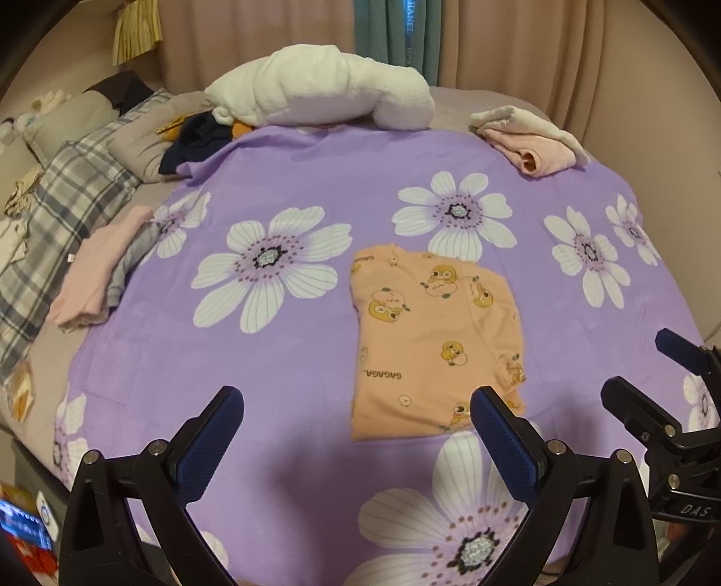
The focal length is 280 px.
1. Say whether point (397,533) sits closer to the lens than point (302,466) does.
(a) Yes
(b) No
a
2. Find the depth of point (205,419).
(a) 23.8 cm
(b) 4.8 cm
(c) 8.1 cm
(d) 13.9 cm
c
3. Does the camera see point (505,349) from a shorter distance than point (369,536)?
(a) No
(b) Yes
a
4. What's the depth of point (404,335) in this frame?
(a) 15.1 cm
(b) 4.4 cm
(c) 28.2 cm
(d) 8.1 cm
c
